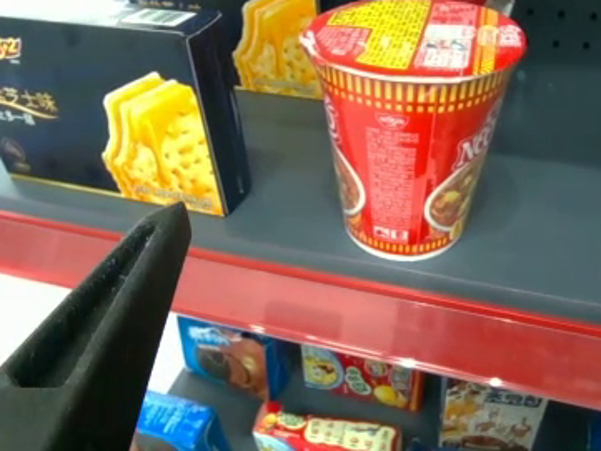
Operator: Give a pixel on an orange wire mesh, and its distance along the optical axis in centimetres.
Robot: I don't see any orange wire mesh in this image.
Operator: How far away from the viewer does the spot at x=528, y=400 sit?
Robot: around 50.4 centimeters
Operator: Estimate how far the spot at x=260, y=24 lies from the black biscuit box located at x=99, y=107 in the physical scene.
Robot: around 14.3 centimeters
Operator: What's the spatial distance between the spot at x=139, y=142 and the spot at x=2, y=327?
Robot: around 143.9 centimeters
